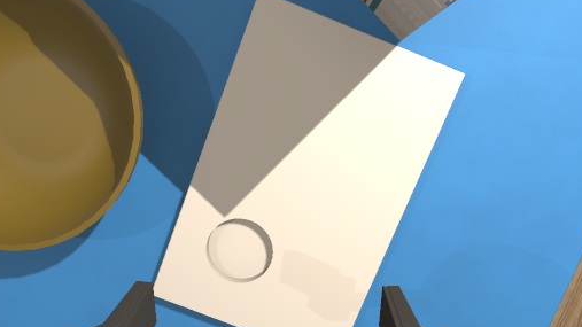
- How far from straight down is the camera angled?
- 8 degrees.
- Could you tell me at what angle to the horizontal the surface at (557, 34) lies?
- 0 degrees.
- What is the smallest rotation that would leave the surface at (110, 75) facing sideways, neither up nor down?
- 53 degrees.
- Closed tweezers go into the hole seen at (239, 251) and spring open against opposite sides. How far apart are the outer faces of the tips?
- 3.7 cm.
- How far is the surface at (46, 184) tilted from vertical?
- 60 degrees.
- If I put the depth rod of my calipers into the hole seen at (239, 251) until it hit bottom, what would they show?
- 0.7 cm.
